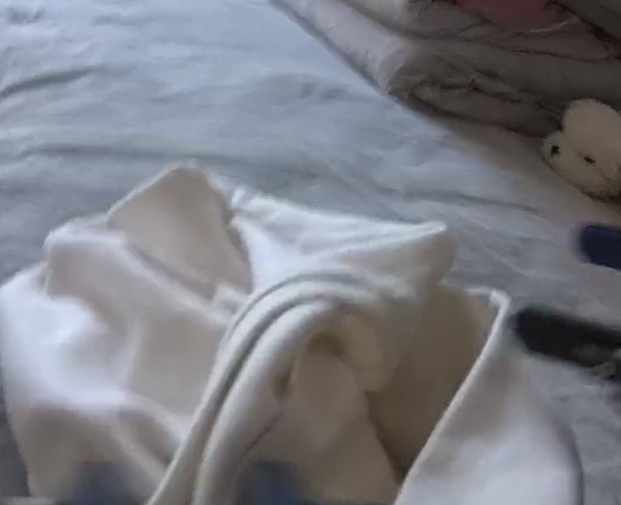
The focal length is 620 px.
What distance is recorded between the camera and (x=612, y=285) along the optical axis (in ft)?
1.733

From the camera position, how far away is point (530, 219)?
576mm

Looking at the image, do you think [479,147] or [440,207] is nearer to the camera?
[440,207]

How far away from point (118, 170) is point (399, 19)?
0.472m

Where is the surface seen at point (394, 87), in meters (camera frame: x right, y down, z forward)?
(0.109, -0.205, 0.755)

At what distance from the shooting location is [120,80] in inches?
21.99

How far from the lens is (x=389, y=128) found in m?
0.654

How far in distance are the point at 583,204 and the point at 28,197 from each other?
0.579 metres

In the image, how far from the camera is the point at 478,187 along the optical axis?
0.594 meters

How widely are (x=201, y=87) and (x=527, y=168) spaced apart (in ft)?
1.242

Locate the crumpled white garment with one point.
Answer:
[191, 324]

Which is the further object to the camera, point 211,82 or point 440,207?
point 211,82

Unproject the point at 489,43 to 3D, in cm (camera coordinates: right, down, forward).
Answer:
(24.2, -27.3, 76.5)

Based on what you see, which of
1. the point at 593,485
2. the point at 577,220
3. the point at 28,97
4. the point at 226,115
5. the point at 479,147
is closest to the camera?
the point at 593,485

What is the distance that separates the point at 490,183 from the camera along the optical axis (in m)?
0.613

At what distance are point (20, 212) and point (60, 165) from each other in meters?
0.070

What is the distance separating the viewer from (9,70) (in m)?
0.520

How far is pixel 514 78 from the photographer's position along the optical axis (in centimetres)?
79.0
